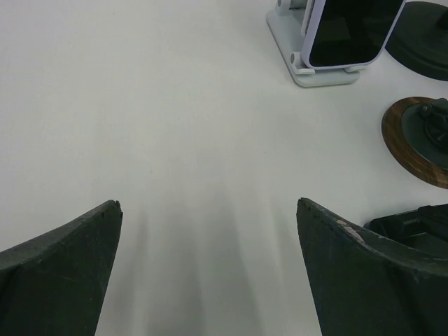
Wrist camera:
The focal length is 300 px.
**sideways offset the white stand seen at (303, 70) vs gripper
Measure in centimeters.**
8.4 centimeters right or so.

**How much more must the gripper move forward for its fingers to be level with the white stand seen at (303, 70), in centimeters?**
The white stand seen at (303, 70) is 15.9 centimeters ahead.

